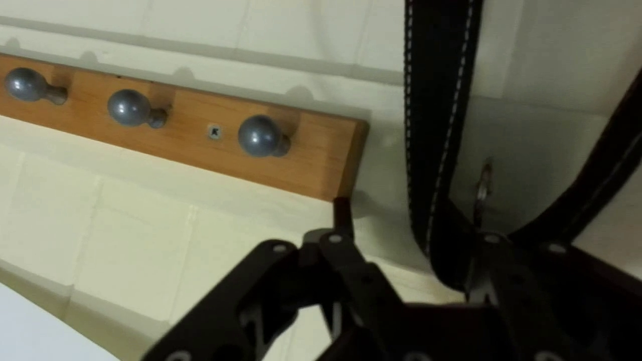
Seen from the camera, of the hook near (483, 192) and the surface at (87, 182) the further one is the surface at (87, 182).
In this photo, of the surface at (362, 111) and the surface at (13, 67), the more distant one is the surface at (13, 67).
The camera's distance to the surface at (203, 156) comes out to 0.207 m.
From the viewpoint of this photo, the surface at (306, 37) is 0.235 m away.
Measured from the camera, the surface at (175, 219) is 0.240 m away.
The surface at (338, 80) has a depth from the camera of 0.202 m.
